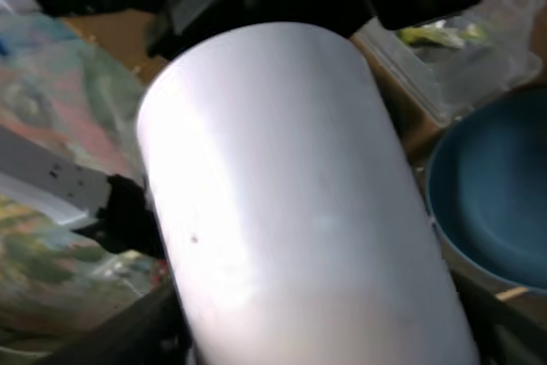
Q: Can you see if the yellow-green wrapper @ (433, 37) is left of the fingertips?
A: No.
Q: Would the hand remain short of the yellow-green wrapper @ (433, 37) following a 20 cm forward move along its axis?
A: Yes.
